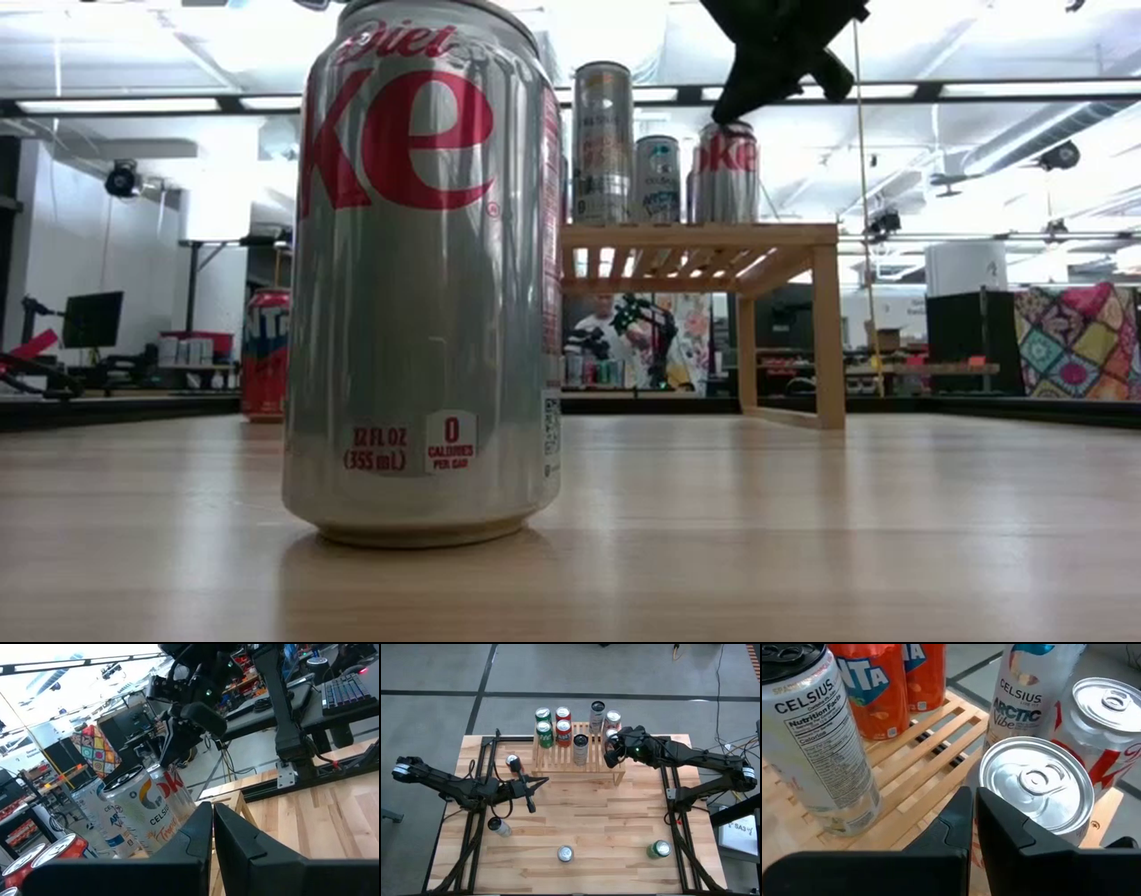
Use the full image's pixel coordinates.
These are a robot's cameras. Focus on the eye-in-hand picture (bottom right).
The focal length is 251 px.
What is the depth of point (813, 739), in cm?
13.1
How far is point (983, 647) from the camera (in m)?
2.52
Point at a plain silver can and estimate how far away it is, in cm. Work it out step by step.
Location: (1038, 787)
Edges: (990, 746), (1091, 813)
Size in the image = √((1091 - 990)² + (813 - 746)²) = 121 px
True size ≈ 5.4 cm
Distance = focal length · true size / size in the image = 251 · 5.4 / 121 = 11.2 cm
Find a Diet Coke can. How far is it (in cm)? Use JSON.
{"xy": [1103, 729], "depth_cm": 14.7}
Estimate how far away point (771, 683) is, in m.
0.10
